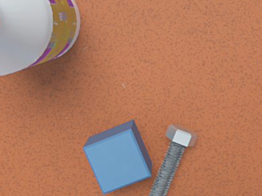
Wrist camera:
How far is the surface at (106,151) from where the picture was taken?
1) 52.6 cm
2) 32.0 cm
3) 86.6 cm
2
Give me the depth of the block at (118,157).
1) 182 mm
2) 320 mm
2
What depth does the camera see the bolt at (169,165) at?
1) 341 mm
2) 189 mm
1
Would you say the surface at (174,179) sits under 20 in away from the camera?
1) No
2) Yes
2
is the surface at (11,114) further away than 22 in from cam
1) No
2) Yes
1
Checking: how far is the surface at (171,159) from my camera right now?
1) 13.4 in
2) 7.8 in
1
